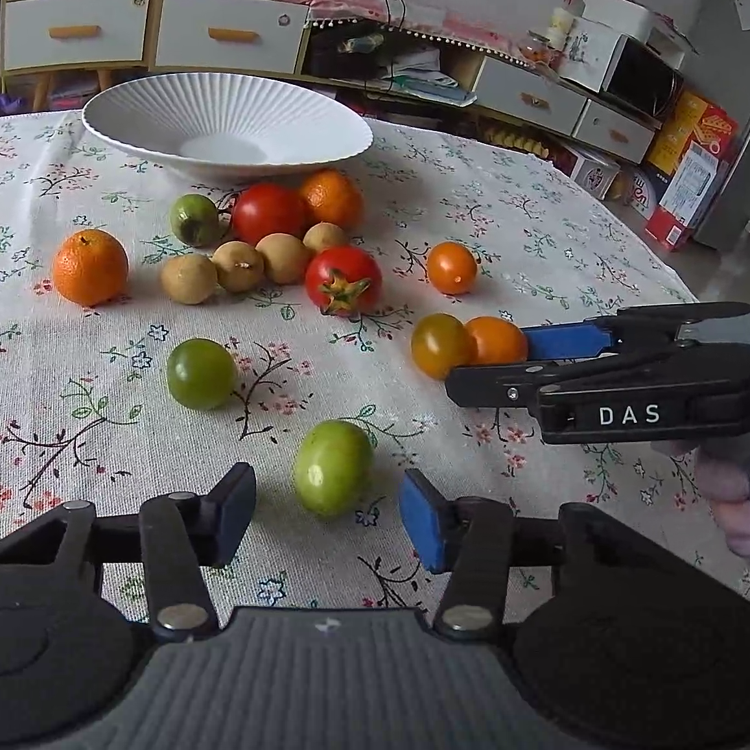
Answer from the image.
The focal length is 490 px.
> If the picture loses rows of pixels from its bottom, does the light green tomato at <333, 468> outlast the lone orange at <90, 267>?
No
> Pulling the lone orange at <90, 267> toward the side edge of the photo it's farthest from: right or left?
Right
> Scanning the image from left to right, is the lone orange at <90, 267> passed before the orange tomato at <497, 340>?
Yes
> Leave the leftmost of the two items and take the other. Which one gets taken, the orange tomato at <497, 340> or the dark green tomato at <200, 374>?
The orange tomato
